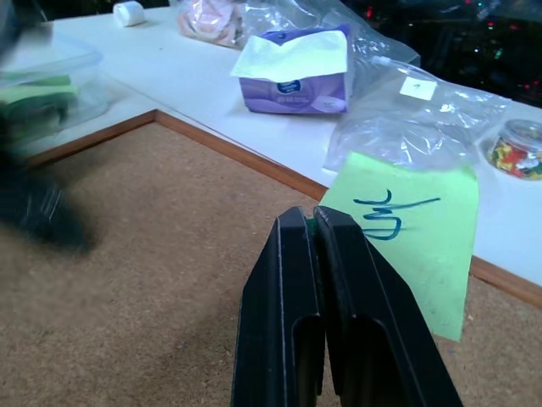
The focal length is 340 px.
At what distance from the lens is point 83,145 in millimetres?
298

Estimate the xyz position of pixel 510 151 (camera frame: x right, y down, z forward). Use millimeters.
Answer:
(245, -52, 333)

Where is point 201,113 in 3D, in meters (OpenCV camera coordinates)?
(-0.076, -0.104, 0.390)

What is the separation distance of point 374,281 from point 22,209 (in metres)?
0.187

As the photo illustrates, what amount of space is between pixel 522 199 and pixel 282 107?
0.250m

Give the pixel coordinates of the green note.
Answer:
[414, 237]

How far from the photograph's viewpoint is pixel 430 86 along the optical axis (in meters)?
0.420

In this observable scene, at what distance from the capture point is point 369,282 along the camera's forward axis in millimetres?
64

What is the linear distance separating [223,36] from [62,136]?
14.28 inches

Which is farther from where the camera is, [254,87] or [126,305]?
[254,87]

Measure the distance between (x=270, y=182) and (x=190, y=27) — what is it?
46.1 centimetres

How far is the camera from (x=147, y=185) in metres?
0.265

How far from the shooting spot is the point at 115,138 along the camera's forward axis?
1.030 ft

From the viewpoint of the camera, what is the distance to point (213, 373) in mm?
159

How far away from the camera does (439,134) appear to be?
36.6 cm

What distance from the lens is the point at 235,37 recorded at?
0.572 meters

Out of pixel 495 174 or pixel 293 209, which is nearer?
pixel 293 209

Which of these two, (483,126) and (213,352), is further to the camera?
(483,126)
